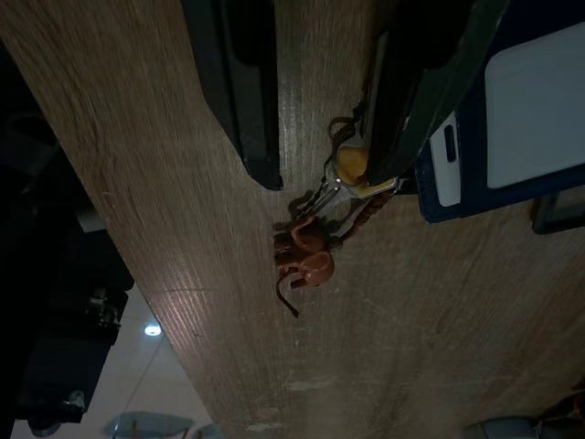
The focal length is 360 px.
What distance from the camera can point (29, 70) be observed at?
10.2cm

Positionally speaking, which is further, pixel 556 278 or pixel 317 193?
pixel 556 278

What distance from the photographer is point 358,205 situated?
0.149m

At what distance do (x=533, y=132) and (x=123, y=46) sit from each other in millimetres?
130

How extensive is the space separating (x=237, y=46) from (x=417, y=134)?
0.042 meters

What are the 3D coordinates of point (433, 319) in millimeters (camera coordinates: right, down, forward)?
(88, 57, 224)

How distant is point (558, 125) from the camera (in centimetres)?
11.8

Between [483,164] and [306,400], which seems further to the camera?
[306,400]

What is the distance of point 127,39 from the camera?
0.098 metres

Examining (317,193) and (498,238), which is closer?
(317,193)

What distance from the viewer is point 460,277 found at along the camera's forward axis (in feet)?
0.635

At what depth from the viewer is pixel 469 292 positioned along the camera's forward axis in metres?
0.205

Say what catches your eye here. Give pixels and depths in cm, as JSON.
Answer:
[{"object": "brown animal charm", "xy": [311, 251], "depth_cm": 15.6}]

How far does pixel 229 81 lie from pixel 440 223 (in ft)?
0.410

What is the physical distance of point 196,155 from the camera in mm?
126

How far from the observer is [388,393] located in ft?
1.019

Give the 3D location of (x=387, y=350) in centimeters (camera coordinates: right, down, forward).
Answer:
(6.6, 8.5, 25.1)

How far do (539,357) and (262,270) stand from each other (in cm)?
24.8
